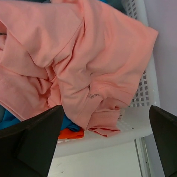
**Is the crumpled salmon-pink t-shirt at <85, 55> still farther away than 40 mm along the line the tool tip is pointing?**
Yes.

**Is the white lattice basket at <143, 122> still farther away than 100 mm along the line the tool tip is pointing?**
No.

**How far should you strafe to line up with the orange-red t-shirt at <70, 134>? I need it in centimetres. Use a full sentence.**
The left-right offset of the orange-red t-shirt at <70, 134> with respect to the end effector is 5.6 cm left.

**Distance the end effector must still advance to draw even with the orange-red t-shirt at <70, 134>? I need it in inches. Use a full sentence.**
Along the tool axis, the orange-red t-shirt at <70, 134> sits beyond the tool tip by 0.6 in.

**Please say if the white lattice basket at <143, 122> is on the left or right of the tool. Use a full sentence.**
To line up with the white lattice basket at <143, 122>, the gripper must shift right.

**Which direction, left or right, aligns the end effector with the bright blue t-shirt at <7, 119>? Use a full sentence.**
Relative to the end effector, the bright blue t-shirt at <7, 119> falls on the left.

